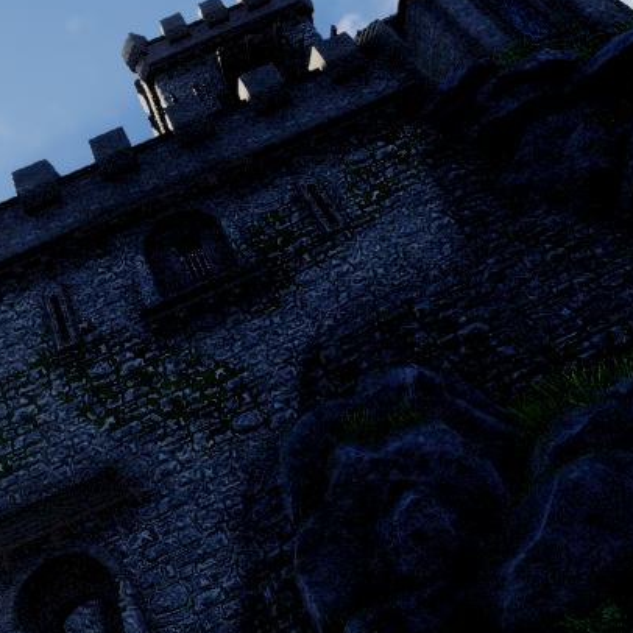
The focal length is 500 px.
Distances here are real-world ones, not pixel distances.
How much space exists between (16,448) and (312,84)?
1617 centimetres

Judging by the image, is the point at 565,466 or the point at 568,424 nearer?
the point at 565,466

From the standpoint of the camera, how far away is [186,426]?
44.4 ft

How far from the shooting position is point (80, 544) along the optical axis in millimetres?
11824

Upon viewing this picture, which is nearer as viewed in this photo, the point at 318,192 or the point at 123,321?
the point at 123,321

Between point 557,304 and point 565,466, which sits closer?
point 565,466

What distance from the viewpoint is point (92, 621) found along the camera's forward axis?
593 inches

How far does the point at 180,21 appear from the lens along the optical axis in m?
31.4

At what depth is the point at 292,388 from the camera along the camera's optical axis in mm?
13971

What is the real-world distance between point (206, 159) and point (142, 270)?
4.80m

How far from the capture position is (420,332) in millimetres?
14083

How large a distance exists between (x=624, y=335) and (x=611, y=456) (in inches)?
262

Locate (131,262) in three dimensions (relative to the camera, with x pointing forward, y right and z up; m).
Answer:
(16.62, -6.28, 1.76)

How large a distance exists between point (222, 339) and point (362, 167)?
7.78 m

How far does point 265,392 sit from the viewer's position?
1396 centimetres

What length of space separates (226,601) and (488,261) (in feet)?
38.8

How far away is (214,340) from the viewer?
48.9ft

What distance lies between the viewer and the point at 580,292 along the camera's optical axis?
14.4 meters

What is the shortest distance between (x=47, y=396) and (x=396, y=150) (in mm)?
14036

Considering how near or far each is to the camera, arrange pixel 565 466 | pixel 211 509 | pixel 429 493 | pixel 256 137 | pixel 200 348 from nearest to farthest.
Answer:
pixel 565 466
pixel 429 493
pixel 211 509
pixel 200 348
pixel 256 137

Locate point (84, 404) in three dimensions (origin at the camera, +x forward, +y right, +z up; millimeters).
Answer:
(14020, -6934, -2629)

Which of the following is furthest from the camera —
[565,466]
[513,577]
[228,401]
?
[228,401]

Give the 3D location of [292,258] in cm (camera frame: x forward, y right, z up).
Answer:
(1631, -86, 177)
